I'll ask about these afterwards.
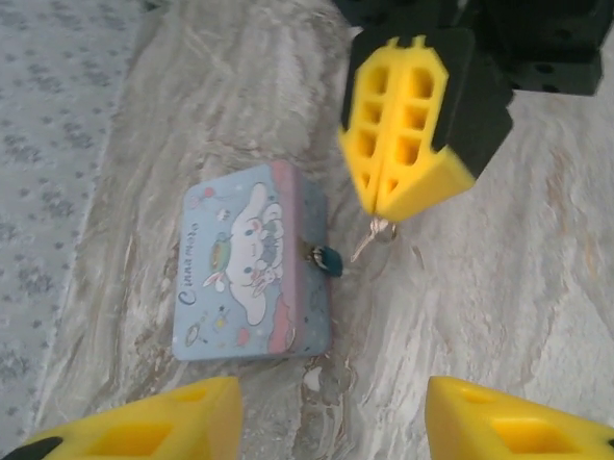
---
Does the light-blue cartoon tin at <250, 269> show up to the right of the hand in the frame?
no
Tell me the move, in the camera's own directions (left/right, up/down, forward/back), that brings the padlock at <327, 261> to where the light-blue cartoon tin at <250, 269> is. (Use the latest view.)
6.7 centimeters left / 0.5 centimeters down / 2.4 centimeters back
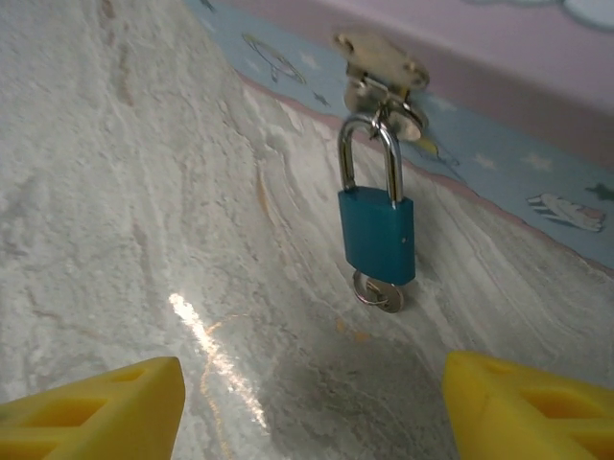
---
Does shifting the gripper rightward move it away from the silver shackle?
no
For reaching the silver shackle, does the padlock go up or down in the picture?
up
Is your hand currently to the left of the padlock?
yes
